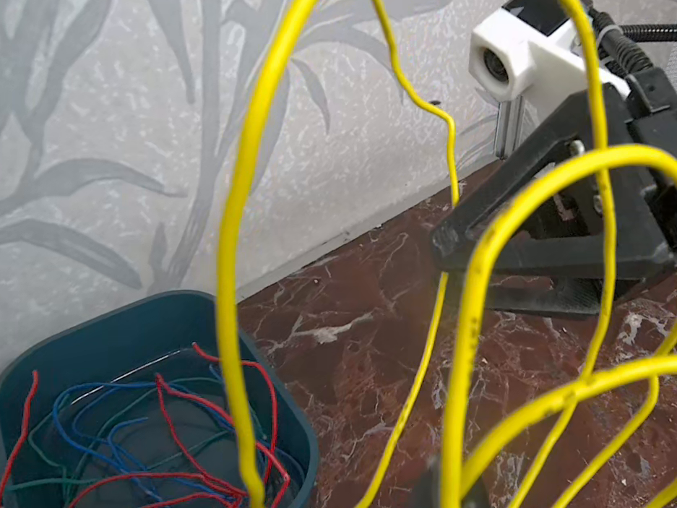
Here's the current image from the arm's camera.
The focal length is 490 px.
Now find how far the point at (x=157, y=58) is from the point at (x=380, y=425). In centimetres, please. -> Approx. 35.7 cm.
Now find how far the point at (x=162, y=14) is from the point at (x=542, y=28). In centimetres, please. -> Approx. 35.3 cm.
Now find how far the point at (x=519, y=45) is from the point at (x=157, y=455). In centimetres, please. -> Approx. 40.2 cm.
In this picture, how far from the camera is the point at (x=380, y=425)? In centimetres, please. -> Approx. 44.6 cm.
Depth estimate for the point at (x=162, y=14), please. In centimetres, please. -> Approx. 44.6 cm.
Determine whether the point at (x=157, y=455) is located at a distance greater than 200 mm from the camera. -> Yep.
